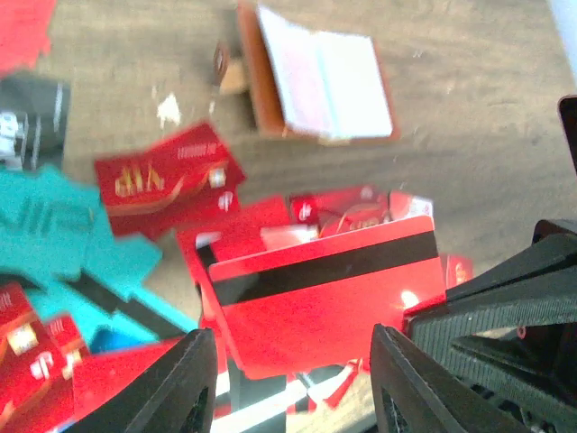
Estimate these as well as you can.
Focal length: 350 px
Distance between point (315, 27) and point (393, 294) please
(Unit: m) 0.282 metres.
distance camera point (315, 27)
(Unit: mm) 324 millimetres.
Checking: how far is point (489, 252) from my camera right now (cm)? 37.2 centimetres.
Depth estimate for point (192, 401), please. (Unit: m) 0.073 metres.
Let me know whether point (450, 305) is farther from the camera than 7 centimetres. Yes.
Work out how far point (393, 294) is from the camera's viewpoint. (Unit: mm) 132 millimetres.
